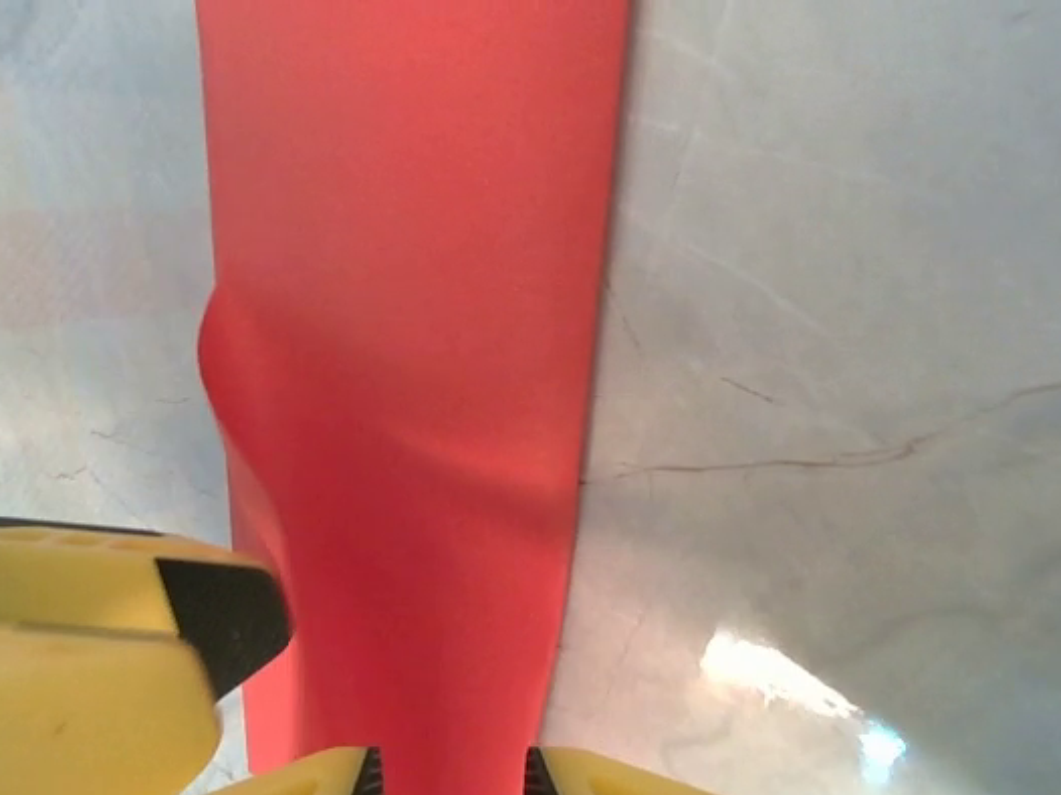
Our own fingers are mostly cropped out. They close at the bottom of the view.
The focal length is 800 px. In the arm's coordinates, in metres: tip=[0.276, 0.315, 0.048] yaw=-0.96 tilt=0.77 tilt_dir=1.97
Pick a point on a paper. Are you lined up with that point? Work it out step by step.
Paper: pixel (410, 303)
Spot straight below the gripper: (625, 663)
Offset right in the picture ≈ -0.042 m
Offset up in the picture ≈ 0.051 m
Picture right, in the arm's axes = (cos(yaw), sin(yaw)) = (cos(-0.96), sin(-0.96)) = (0.574, -0.819)
Picture up, in the arm's axes = (-sin(yaw), cos(yaw)) = (0.819, 0.574)
Move = offset right × picture right + offset up × picture up = -0.042 × (0.574, -0.819) + 0.051 × (0.819, 0.574) = (0.018, 0.064) m
New position = tip + move = (0.276, 0.315) + (0.018, 0.064) = (0.294, 0.379) m
Length of the move = √(0.018² + 0.064²) = 0.066 m
Lined up (within 0.02 m)? 0.066 ≥ 0.02, so no
